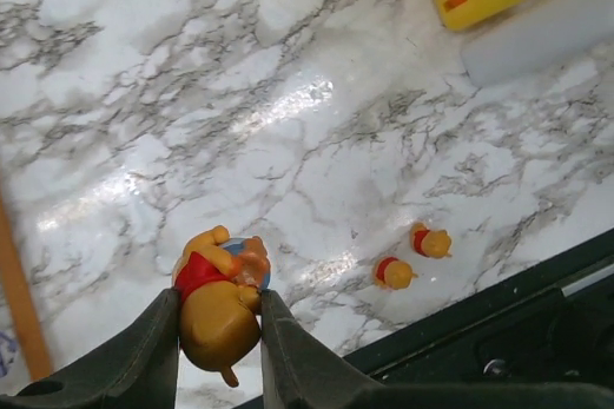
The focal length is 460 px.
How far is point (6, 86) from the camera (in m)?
0.410
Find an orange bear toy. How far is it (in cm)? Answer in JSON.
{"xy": [220, 330], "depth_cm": 12.8}
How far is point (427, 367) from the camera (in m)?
0.472
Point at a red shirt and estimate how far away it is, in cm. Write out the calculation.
Position in the image: (197, 271)
Edges: (173, 284), (212, 266)
Apparent size = sqrt((212 - 173)^2 + (284 - 266)^2) = 43 px
True size ≈ 1.4 cm
Depth = focal length * true size / apparent size = 460 * 1.4 / 43 = 15.0 cm
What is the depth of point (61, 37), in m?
0.410
